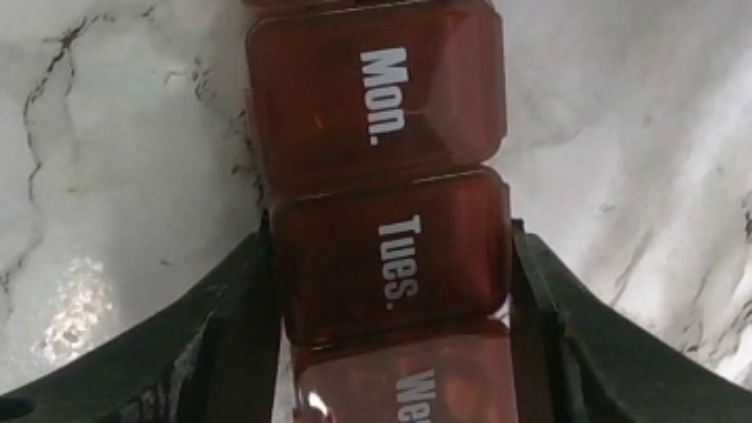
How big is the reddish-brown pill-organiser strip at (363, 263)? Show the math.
Physical span: about 3.8 cm
Opposite edges: (282, 278), (508, 239)
Span in the image = sqrt((508 - 282)^2 + (278 - 239)^2) = 229 px
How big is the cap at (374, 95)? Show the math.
Physical span: about 4.1 cm
Opposite edges: (249, 111), (502, 79)
Span in the image = sqrt((502 - 249)^2 + (111 - 79)^2) = 255 px
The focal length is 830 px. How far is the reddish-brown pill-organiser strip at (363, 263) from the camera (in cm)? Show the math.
Distance = focal length * physical span / span in the image = 830 * 3.8 / 229 = 13.8 cm
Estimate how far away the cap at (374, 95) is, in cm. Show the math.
Distance = focal length * physical span / span in the image = 830 * 4.1 / 255 = 13.3 cm
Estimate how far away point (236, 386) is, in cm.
10.9
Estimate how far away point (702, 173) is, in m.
0.175
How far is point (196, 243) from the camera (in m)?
0.150
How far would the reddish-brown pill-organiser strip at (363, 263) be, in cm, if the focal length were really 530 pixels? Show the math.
Distance = focal length * physical span / span in the image = 530 * 3.8 / 229 = 8.8 cm
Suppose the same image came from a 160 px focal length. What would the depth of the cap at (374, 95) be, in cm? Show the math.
Distance = focal length * physical span / span in the image = 160 * 4.1 / 255 = 2.6 cm
